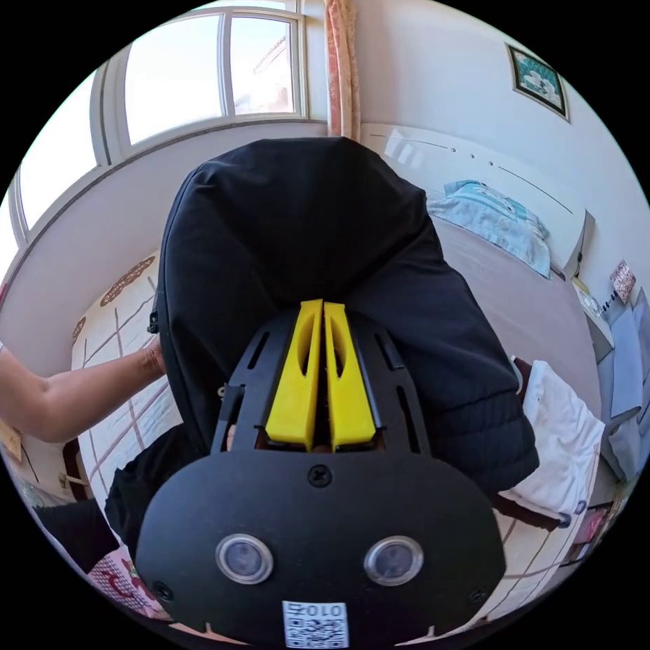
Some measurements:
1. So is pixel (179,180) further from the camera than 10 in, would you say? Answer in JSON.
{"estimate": true}
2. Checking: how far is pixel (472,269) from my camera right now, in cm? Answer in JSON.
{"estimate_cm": 58.4}
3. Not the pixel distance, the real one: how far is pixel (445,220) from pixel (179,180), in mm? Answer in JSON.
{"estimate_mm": 1382}
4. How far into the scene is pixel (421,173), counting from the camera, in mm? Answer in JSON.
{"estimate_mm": 1082}
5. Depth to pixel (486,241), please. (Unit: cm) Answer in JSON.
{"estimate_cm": 74.7}
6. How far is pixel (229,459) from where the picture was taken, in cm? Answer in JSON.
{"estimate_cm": 4.5}
